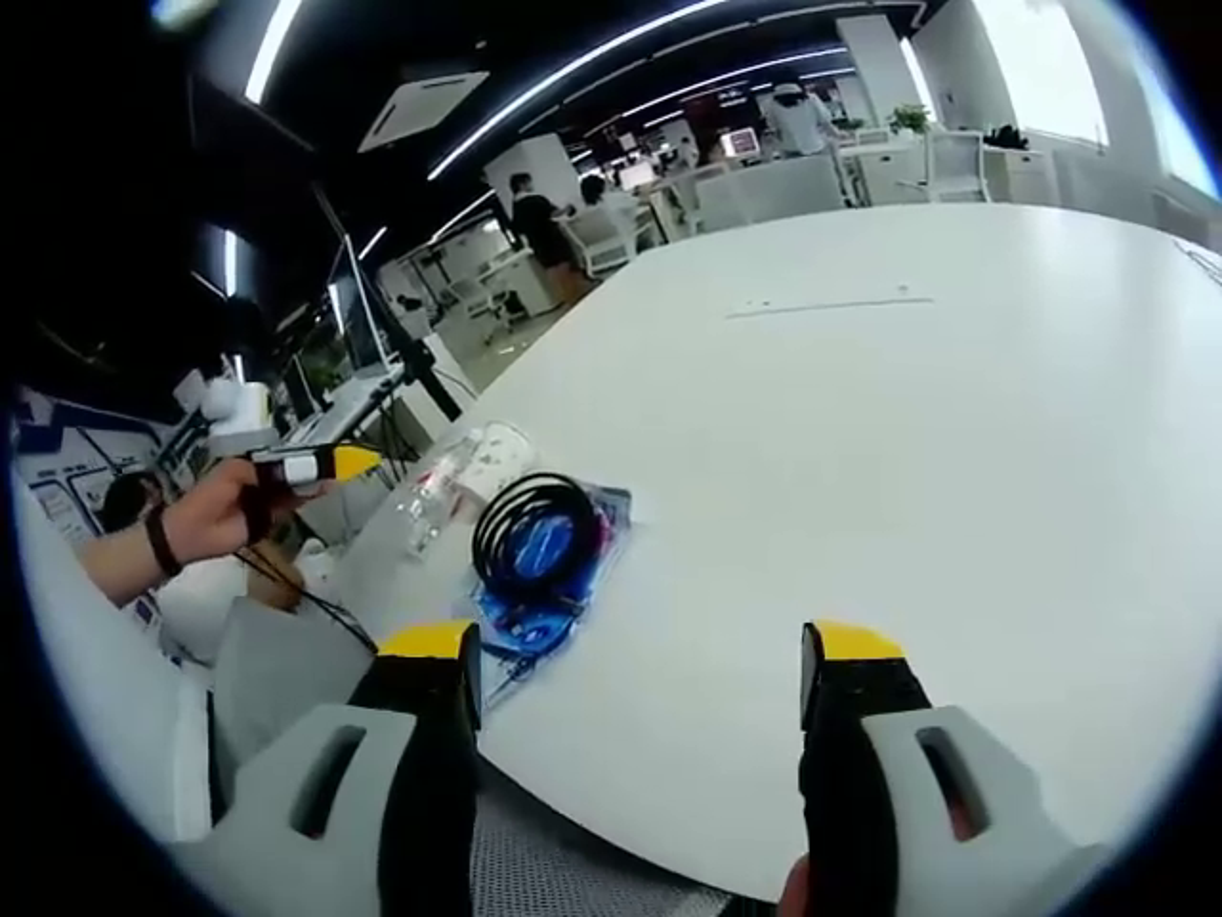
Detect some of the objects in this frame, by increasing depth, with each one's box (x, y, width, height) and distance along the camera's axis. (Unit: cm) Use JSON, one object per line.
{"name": "blue plastic package", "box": [470, 483, 162, 222], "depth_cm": 24.6}
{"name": "black coiled cable", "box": [472, 472, 129, 137], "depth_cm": 33.6}
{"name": "white paper cup", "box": [456, 422, 81, 82], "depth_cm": 40.0}
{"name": "clear plastic bottle", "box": [399, 430, 84, 126], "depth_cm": 41.3}
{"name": "computer monitor", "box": [327, 237, 63, 137], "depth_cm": 53.4}
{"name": "computer monitor", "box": [720, 128, 40, 31], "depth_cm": 258.6}
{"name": "white office chair", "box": [559, 208, 77, 71], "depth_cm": 294.1}
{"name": "computer monitor", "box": [621, 160, 36, 31], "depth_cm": 316.0}
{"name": "white office chair", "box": [437, 277, 73, 80], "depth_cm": 440.1}

